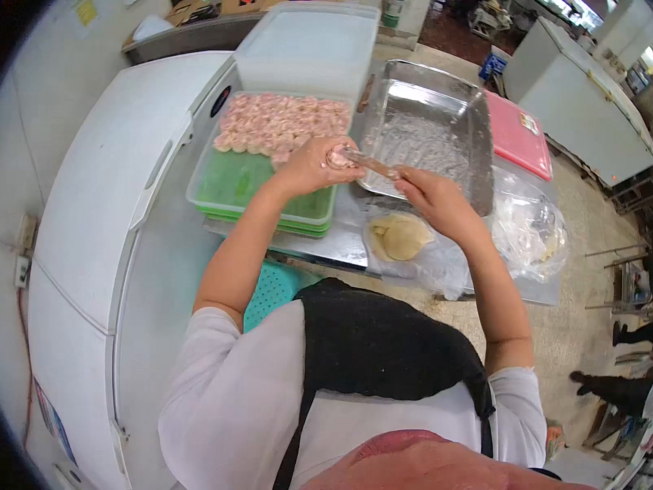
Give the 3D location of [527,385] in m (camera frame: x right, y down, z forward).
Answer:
(0.236, 0.171, 0.192)

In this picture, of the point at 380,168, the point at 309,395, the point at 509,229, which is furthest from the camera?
the point at 509,229

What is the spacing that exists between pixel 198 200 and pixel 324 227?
0.28 m

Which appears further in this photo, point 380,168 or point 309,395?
point 380,168

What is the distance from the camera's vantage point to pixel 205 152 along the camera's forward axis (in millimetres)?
471

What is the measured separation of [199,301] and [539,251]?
28.70 inches

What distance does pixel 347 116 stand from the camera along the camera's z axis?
47.6 centimetres

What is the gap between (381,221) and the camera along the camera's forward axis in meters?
0.55

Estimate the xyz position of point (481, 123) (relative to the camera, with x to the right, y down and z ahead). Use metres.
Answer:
(0.435, -0.355, 0.558)

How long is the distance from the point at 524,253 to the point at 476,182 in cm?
22.0

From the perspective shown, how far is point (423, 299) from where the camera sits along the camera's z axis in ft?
4.34

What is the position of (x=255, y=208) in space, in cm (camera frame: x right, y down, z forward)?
(-9.5, -4.9, 32.6)

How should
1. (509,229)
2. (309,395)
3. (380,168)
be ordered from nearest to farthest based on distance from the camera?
(309,395) < (380,168) < (509,229)

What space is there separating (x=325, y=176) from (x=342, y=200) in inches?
10.19

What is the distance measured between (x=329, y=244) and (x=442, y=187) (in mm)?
310

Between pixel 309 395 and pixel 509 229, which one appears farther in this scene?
pixel 509 229

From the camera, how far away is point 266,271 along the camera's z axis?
0.78m

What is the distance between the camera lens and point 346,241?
55.2 centimetres

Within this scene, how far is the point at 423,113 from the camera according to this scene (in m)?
0.61

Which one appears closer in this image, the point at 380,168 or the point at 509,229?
the point at 380,168

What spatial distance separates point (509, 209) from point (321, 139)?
45.7cm

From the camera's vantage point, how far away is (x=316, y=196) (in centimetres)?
48.5

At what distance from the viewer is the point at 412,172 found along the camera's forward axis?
31.5 cm
